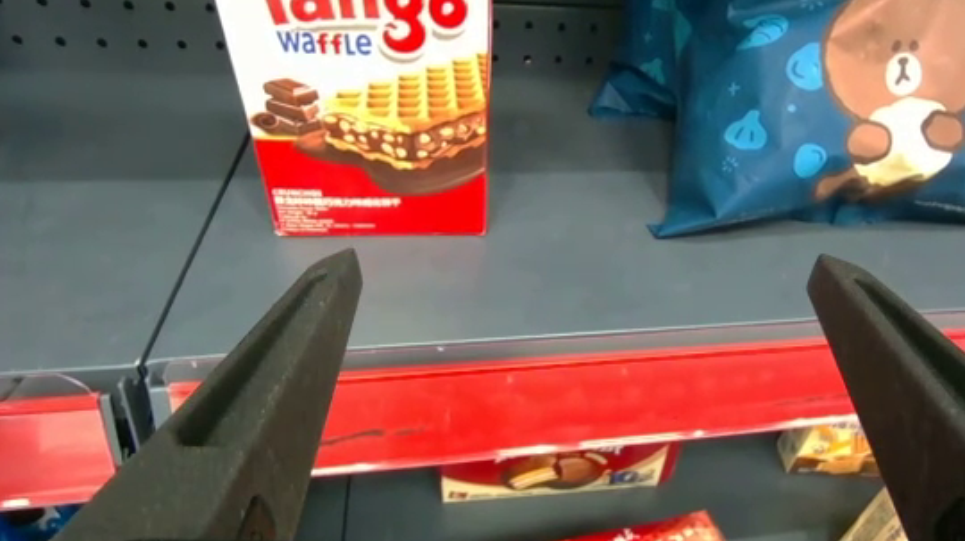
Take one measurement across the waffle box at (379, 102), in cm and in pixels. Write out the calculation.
Real size: about 9.6 cm
Opposite edges: (243, 102), (488, 102)
Size in pixels = 488 - 243 = 245 px
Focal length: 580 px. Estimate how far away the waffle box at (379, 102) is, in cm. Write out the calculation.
Depth = focal length * real size / size in pixels = 580 * 9.6 / 245 = 22.7 cm
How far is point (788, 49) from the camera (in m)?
0.254
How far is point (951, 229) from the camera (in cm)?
31.3
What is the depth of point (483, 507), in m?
0.600
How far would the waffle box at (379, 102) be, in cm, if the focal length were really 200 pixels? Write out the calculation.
Depth = focal length * real size / size in pixels = 200 * 9.6 / 245 = 7.8 cm
